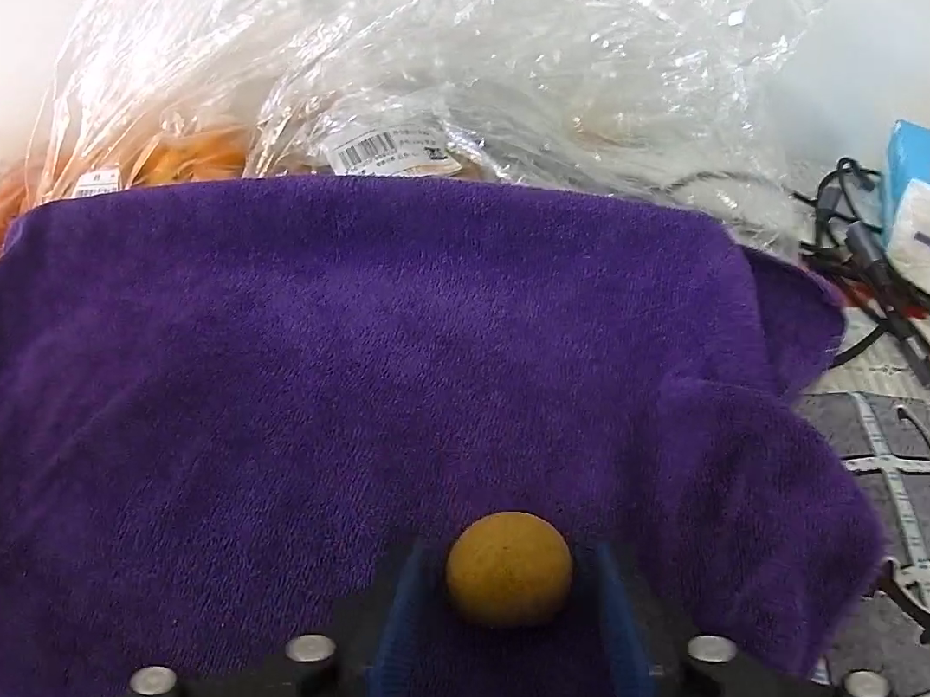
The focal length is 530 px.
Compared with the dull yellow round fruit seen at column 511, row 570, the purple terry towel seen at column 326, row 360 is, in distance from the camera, farther.
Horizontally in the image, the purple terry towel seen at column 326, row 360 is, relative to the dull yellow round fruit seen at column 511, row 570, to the left.
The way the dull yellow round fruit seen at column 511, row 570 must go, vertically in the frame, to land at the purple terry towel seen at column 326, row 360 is up.
